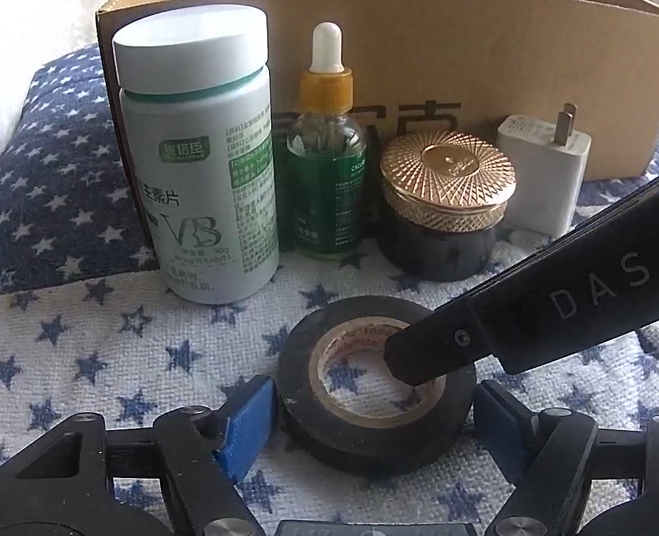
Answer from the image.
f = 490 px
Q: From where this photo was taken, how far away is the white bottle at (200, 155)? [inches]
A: That's 5.9in.
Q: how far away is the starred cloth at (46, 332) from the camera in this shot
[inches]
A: Close to 7.2in.
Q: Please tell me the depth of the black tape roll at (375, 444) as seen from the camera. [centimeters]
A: 13.9cm or so.
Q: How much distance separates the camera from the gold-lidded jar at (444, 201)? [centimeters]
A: The camera is 18.1cm from the gold-lidded jar at (444, 201).
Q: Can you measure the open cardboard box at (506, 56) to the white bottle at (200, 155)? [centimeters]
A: I get 14.5cm.
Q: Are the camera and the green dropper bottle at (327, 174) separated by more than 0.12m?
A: yes
